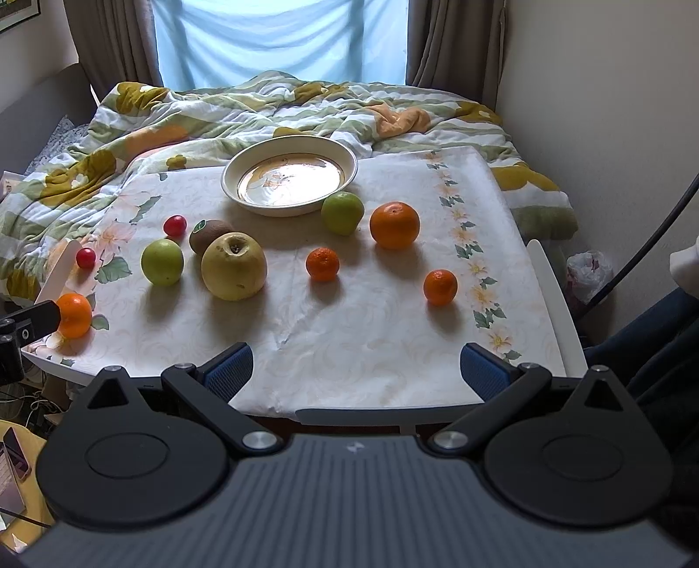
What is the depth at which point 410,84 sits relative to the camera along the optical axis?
4.621 feet

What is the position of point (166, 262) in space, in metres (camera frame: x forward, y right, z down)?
(0.320, -0.208, -0.007)

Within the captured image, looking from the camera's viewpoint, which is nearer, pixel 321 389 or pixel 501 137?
pixel 321 389

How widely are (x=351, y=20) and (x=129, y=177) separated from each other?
121.9 centimetres

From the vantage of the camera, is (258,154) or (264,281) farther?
(258,154)

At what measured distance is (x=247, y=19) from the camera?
1186 mm

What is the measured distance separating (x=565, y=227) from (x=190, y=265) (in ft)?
2.327

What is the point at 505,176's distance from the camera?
0.665m

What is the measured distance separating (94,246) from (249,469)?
1.685 feet

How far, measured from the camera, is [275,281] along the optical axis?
0.353 meters

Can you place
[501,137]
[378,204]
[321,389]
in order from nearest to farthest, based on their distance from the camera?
[321,389] → [378,204] → [501,137]

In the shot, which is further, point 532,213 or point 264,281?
point 532,213

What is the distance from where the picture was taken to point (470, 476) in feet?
0.148

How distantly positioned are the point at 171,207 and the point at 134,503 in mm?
495

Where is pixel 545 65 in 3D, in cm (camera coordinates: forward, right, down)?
(84.1, 68.1, -72.4)

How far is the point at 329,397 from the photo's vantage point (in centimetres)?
26.9

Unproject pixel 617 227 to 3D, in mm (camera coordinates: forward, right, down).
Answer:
(647, 699, -108)

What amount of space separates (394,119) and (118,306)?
3.081ft

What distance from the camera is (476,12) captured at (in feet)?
3.401

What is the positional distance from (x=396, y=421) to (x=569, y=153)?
1005mm

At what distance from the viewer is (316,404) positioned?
0.264 metres

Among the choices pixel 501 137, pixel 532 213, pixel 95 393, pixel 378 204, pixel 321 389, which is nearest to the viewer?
pixel 95 393

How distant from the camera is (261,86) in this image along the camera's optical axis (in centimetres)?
118.0
